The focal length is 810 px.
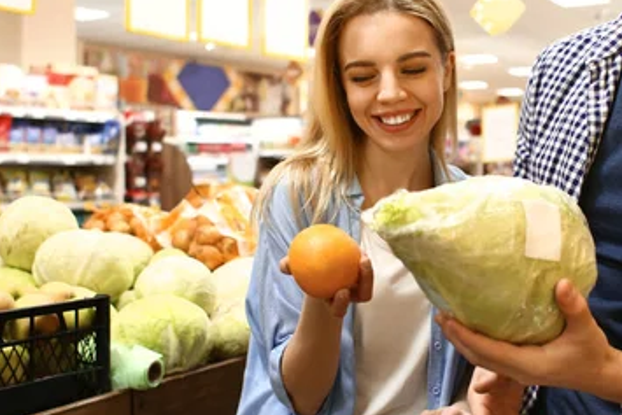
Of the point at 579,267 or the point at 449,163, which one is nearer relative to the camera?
the point at 579,267

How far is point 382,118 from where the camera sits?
5.33 ft

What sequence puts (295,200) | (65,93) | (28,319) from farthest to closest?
(65,93), (28,319), (295,200)

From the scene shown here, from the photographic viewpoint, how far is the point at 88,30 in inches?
622

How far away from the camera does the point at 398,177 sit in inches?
69.5

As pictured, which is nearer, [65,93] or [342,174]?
[342,174]

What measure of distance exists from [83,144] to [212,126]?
2.40 m

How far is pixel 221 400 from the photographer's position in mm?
2611

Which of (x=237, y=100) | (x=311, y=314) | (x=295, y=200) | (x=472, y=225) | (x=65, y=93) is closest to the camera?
(x=472, y=225)

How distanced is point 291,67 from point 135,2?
619 centimetres

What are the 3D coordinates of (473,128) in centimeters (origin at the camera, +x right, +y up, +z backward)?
(320, 155, -1574)

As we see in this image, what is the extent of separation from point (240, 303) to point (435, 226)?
6.88 ft

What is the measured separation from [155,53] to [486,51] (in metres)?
7.08

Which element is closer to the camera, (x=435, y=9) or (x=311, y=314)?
(x=311, y=314)

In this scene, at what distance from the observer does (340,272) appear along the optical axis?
117cm

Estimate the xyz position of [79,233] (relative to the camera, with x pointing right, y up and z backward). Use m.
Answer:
(-0.74, -0.08, -2.73)

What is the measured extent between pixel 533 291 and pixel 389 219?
0.19 metres

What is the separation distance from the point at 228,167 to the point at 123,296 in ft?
14.0

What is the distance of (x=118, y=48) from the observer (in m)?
17.3

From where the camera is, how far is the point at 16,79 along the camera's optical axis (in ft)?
18.9

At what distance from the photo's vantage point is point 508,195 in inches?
37.1

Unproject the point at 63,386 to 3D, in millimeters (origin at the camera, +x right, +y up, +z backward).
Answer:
(-642, -467, -2222)

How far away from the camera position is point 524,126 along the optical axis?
5.01 feet
